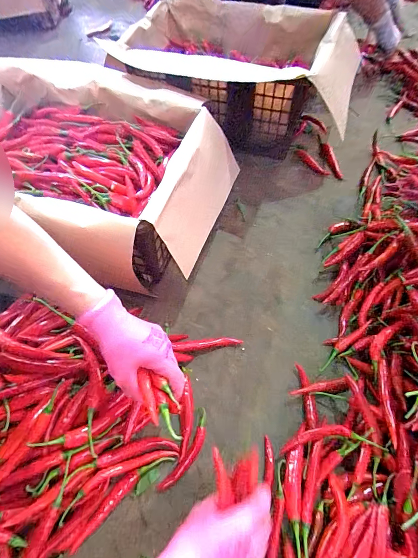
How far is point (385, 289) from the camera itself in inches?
20.22

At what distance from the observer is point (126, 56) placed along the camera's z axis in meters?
0.74

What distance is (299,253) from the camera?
63.5cm

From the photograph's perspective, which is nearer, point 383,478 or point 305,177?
point 383,478

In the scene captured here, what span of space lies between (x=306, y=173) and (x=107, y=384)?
2.188 ft

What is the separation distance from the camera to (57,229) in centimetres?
43.9

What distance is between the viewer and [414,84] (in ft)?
2.79

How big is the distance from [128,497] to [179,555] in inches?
6.57

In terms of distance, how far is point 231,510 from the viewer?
322 mm

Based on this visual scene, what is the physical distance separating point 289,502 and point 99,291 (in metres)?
0.37

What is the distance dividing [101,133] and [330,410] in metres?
0.65

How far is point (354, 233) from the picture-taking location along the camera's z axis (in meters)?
0.58

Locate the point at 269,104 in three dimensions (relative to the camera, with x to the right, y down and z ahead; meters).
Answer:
(0.137, -0.394, 0.678)

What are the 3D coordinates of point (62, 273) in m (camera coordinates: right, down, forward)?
(-0.168, -0.007, 0.344)

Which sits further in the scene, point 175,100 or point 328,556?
point 175,100

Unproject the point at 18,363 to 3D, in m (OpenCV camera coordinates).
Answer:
(-0.286, 0.128, 0.453)

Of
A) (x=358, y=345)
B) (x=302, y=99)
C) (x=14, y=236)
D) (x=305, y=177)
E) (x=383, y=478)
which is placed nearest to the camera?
(x=14, y=236)

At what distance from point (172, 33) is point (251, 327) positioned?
87.6cm

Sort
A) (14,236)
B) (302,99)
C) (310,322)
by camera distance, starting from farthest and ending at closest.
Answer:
(302,99) → (310,322) → (14,236)

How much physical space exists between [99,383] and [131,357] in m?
0.14

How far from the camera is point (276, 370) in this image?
0.52 metres

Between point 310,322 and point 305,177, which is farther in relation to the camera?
point 305,177

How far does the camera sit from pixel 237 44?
2.698 feet
